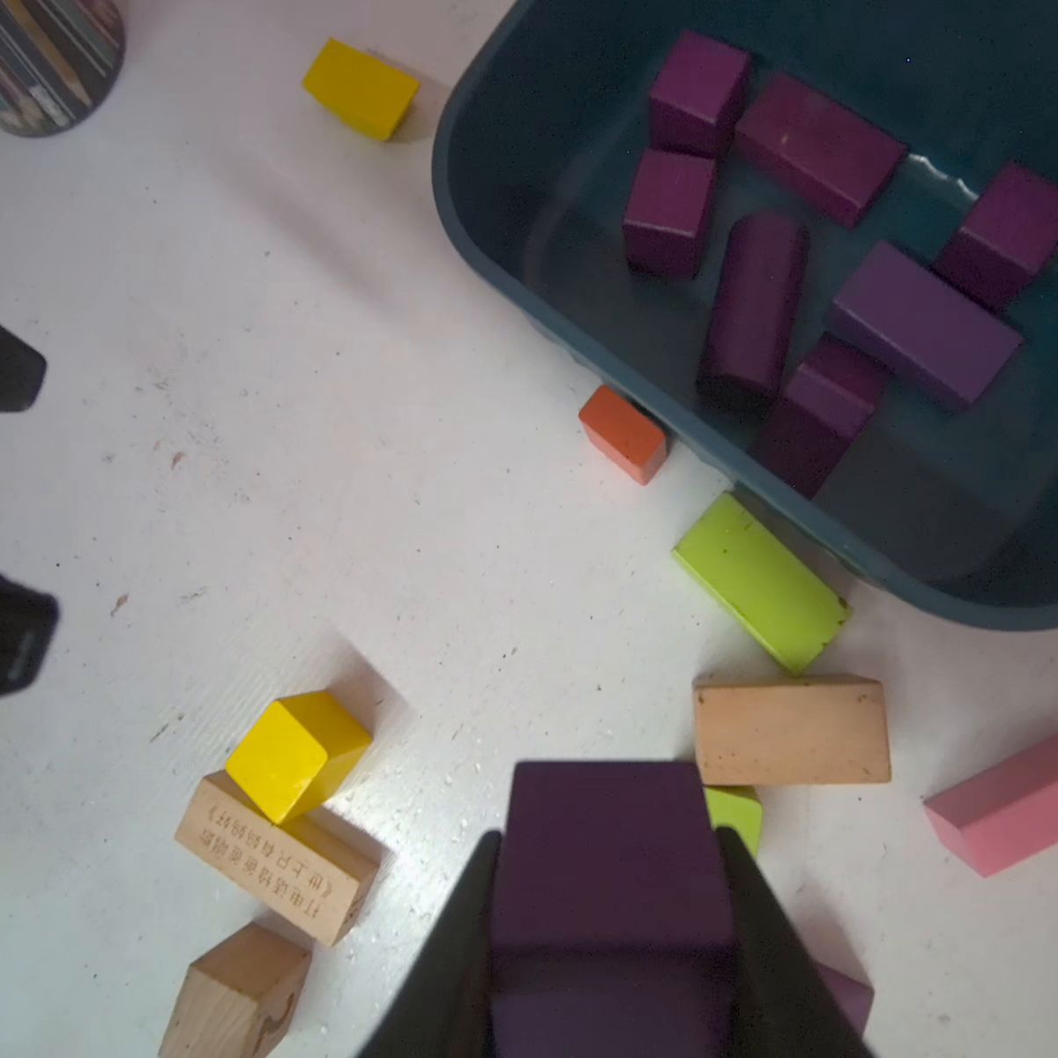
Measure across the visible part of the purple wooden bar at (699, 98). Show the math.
Actual span ≈ 3.3 cm
Endpoints: (655, 82), (740, 113)
Span in the image = sqrt((740 - 655)^2 + (113 - 82)^2) = 90 px
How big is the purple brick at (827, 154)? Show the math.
Actual span ≈ 6.0 cm
Endpoints: (751, 104), (881, 191)
Span in the image = sqrt((881 - 751)^2 + (191 - 104)^2) = 156 px
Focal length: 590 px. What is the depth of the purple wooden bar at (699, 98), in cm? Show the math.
Distance from the camera = focal length * actual span / span in the image = 590 * 3.3 / 90 = 21.6 cm
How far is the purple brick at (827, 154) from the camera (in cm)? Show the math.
Distance from the camera = focal length * actual span / span in the image = 590 * 6.0 / 156 = 22.7 cm
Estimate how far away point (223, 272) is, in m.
0.272
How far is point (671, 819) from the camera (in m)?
0.086
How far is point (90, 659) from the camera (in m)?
0.255
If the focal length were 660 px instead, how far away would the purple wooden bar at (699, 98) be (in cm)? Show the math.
Distance from the camera = focal length * actual span / span in the image = 660 * 3.3 / 90 = 24.2 cm
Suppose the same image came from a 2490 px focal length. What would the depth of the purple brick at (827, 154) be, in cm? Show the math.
Distance from the camera = focal length * actual span / span in the image = 2490 * 6.0 / 156 = 95.8 cm
